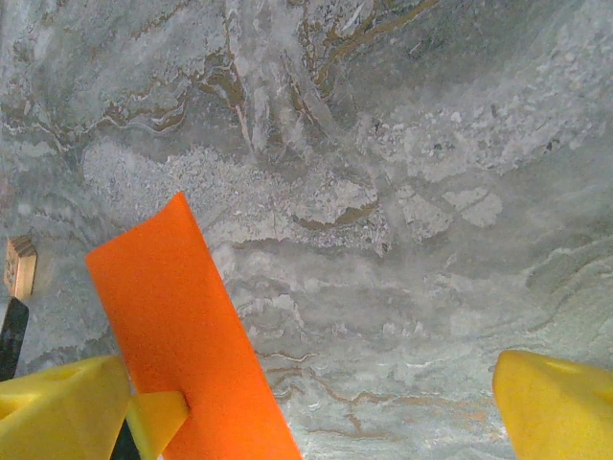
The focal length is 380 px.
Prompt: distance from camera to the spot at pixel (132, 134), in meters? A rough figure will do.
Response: approx. 0.22 m

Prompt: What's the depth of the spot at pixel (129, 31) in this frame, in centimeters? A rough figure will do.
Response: approx. 21 cm

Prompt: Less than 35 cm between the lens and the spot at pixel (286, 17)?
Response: yes

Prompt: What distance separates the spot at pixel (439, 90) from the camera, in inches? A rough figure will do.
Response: approx. 5 in

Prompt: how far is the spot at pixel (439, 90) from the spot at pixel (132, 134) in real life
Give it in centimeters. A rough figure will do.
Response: approx. 18 cm

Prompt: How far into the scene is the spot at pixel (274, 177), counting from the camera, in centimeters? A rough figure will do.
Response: approx. 16 cm

